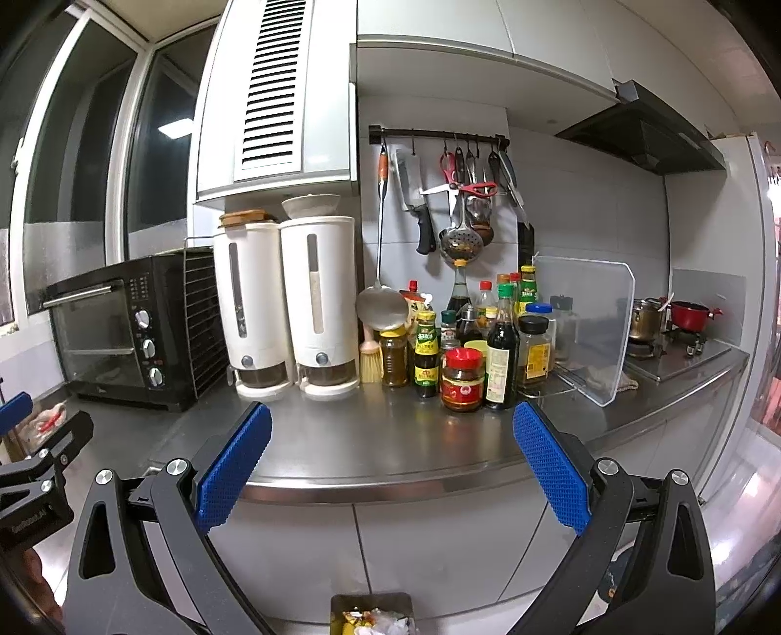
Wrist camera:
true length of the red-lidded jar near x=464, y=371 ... 12.7 cm.
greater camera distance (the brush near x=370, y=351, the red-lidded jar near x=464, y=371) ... The brush.
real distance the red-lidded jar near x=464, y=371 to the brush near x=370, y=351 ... 24.7 cm.
